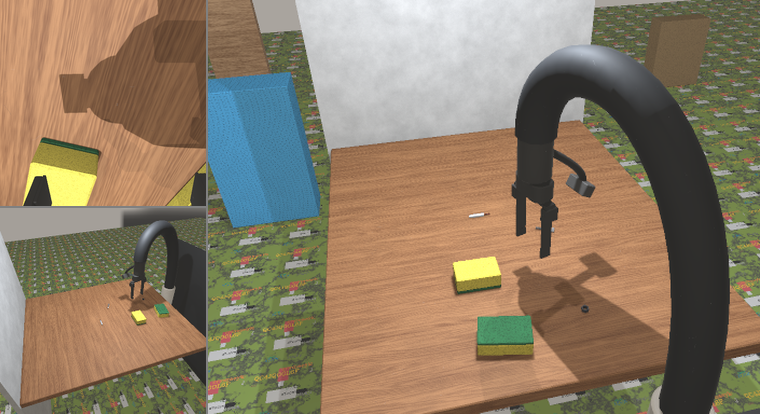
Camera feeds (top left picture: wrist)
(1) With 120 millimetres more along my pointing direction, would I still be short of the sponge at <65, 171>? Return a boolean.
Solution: false
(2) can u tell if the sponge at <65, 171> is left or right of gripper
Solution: left
